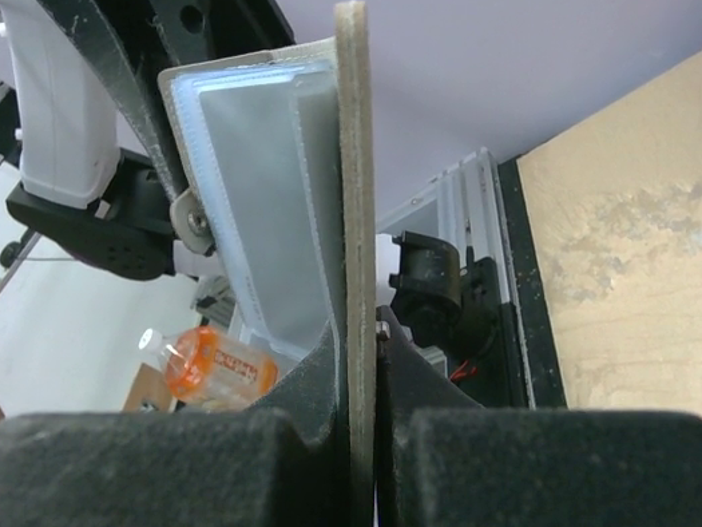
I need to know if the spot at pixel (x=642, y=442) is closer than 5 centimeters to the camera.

yes

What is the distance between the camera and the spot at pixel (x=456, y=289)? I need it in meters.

0.485 meters

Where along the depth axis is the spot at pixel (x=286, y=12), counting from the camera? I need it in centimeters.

61.0 centimeters

